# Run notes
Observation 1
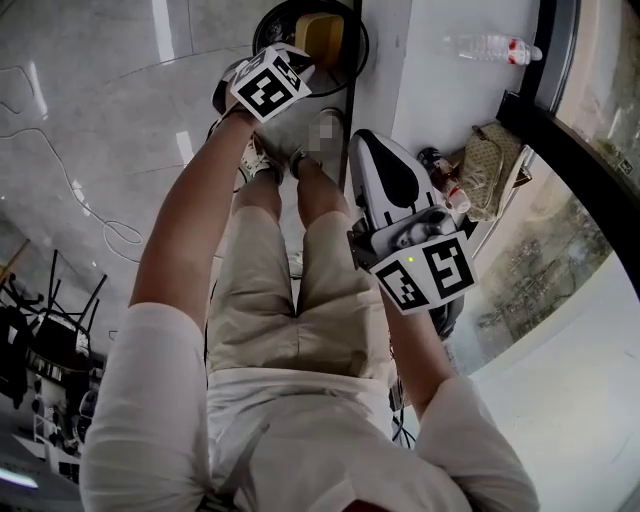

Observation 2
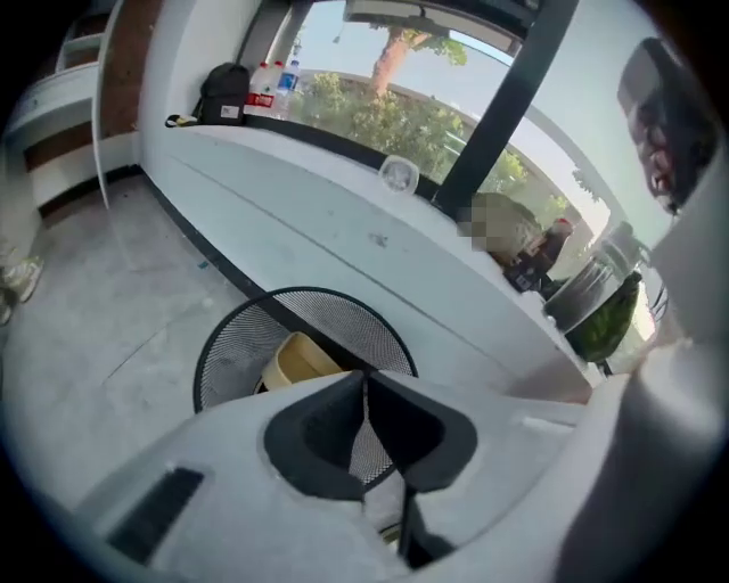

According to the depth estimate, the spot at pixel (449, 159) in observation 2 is 34.7 cm from the camera.
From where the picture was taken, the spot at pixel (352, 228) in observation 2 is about 22.6 cm away.
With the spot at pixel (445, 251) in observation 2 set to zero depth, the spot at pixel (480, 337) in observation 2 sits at 3.6 cm.
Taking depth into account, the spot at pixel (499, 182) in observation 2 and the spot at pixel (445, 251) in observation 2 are 30.5 cm apart.
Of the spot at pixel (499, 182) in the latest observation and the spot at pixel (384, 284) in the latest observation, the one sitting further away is the spot at pixel (499, 182) in the latest observation.
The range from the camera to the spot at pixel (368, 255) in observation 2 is 23.8 cm.
